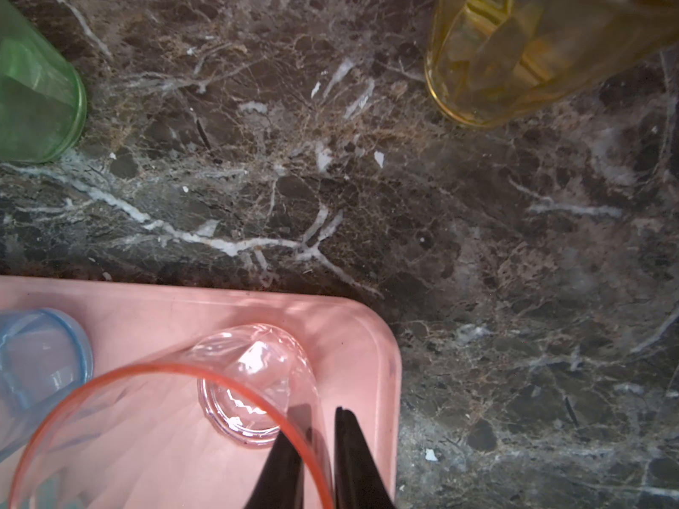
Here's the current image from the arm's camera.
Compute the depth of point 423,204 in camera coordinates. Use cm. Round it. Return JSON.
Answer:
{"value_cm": 16}
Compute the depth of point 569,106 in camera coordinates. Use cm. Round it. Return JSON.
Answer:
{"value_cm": 16}
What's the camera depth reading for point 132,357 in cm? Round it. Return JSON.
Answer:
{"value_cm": 15}
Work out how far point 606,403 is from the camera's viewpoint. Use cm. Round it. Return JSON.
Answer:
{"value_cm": 17}
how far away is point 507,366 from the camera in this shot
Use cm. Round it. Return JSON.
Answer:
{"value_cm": 16}
